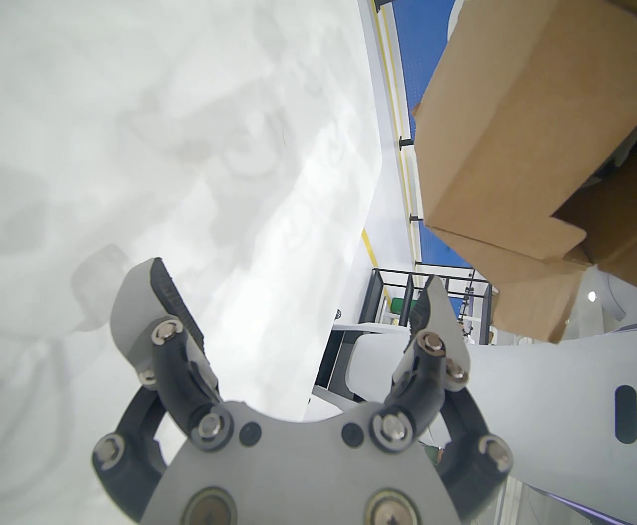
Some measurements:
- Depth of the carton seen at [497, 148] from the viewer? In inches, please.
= 2.9
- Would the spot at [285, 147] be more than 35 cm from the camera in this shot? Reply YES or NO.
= NO.
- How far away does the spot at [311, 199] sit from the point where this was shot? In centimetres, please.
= 32.0
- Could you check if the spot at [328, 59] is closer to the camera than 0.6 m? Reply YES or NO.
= YES.
